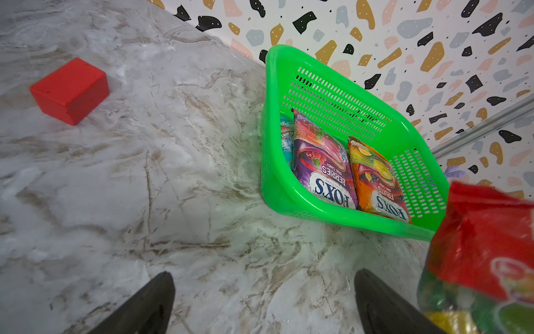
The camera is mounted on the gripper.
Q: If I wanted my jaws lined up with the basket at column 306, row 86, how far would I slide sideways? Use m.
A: 0.075 metres to the right.
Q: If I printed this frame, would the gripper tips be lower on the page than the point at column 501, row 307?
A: No.
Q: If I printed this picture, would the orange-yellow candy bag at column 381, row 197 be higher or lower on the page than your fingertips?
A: The orange-yellow candy bag at column 381, row 197 is higher in the picture.
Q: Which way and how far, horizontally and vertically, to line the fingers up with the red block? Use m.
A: That's 0.181 metres to the left and 0.075 metres up.
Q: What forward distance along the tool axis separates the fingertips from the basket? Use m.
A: 0.290 metres from the fingertips.
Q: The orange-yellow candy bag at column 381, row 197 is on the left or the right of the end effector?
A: Confirmed: right.
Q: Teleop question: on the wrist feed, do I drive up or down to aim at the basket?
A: I'd say up.
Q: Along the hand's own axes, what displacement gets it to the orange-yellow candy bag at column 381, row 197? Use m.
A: The fingertips will meet the orange-yellow candy bag at column 381, row 197 after a gripper-frame move of 0.184 metres to the right, 0.076 metres down and 0.184 metres forward.
